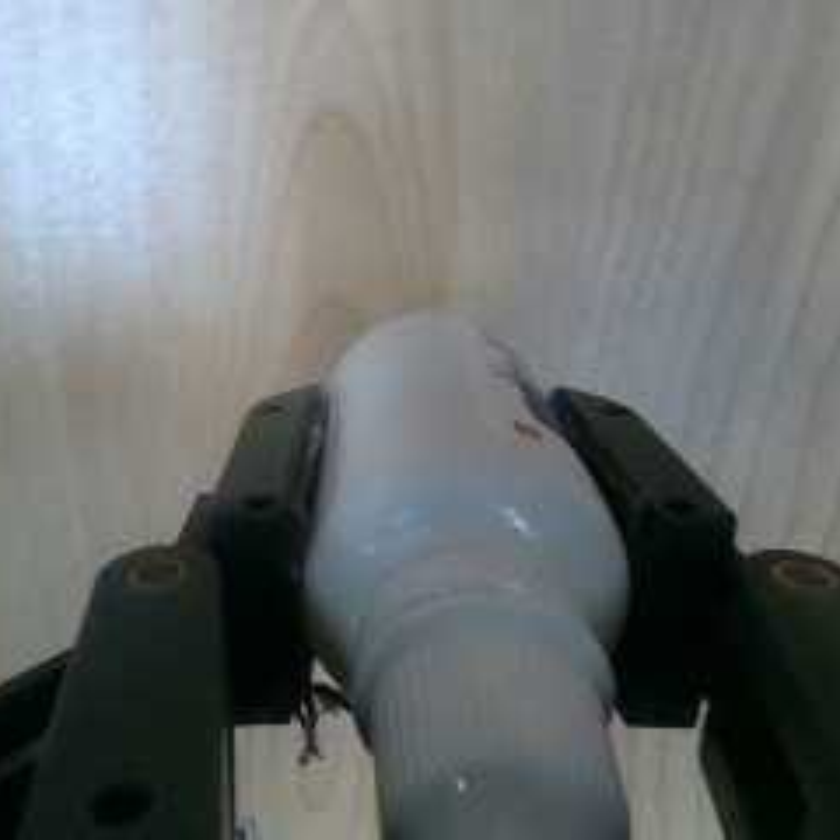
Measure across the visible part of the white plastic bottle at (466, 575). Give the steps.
Actual size ≈ 3.2 cm
Edge pixels: (306, 575), (628, 575)
Size in the image = 628 - 306 = 322 px
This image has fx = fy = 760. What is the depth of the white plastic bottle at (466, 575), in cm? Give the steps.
Depth = focal length × actual size / size in the image = 760 × 3.2 / 322 = 7.6 cm
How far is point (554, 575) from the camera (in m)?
0.071
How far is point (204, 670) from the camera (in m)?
0.060
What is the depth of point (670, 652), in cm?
7.8
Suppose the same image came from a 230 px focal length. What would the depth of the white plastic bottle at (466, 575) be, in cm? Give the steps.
Depth = focal length × actual size / size in the image = 230 × 3.2 / 322 = 2.3 cm
